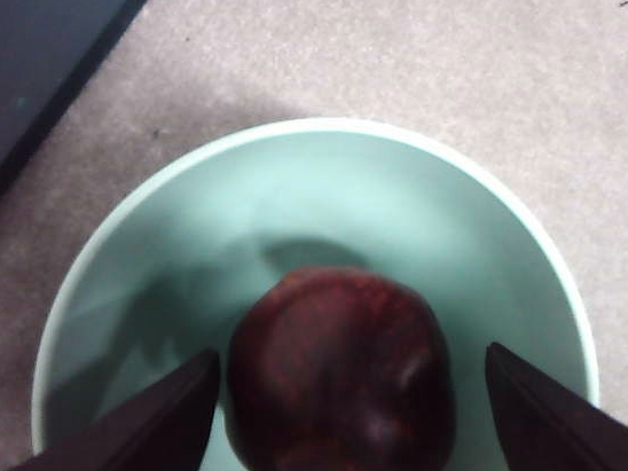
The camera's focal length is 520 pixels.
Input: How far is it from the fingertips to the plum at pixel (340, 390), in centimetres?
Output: 2 cm
